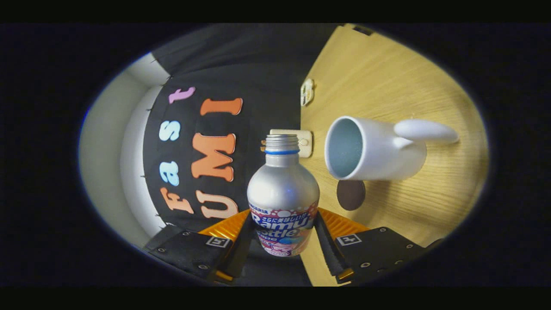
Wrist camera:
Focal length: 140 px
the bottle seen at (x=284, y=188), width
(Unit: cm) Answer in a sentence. From the image, the width of the bottle seen at (x=284, y=188) is estimated at 5.9 cm.
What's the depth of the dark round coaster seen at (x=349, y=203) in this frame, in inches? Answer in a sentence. In this image, the depth of the dark round coaster seen at (x=349, y=203) is roughly 8.2 in.
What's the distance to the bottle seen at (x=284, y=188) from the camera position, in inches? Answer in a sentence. The camera is separated from the bottle seen at (x=284, y=188) by 3.9 in.
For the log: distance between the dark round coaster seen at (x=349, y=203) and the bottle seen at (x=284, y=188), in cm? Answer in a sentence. The straight-line distance between the dark round coaster seen at (x=349, y=203) and the bottle seen at (x=284, y=188) is 17.1 cm.
